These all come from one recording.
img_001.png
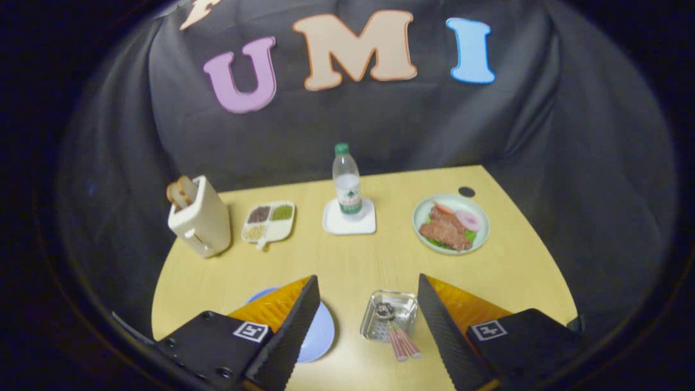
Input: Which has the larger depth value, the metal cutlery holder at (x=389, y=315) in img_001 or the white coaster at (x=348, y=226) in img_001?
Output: white coaster
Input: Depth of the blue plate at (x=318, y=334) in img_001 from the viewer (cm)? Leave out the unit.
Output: 31.3
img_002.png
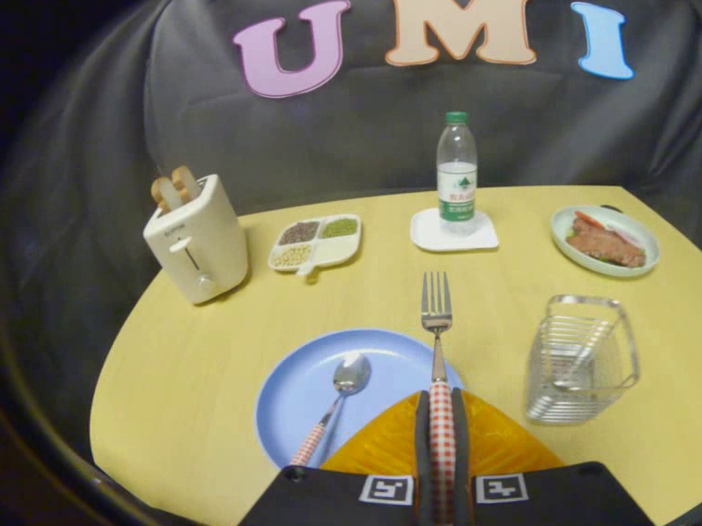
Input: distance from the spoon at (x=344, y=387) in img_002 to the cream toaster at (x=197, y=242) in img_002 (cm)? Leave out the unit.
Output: 31.5
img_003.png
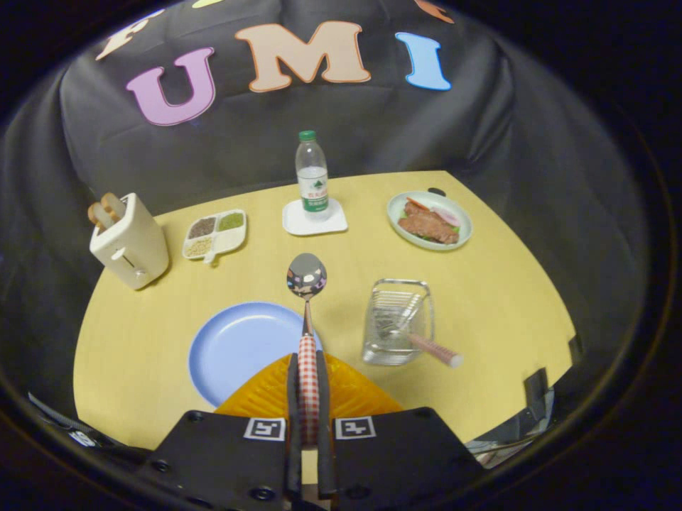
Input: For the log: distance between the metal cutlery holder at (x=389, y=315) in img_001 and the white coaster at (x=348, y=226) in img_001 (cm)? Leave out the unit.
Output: 28.0
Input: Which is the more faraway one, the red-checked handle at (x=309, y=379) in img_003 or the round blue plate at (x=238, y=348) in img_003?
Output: round blue plate
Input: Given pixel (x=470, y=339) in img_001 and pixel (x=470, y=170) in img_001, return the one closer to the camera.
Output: pixel (x=470, y=339) in img_001
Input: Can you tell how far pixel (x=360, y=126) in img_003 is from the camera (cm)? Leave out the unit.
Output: 61.7
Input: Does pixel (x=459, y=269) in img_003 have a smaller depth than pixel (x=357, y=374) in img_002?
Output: No.
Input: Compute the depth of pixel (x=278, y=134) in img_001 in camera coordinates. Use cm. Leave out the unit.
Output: 70.6
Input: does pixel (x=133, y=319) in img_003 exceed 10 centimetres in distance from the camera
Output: Yes.
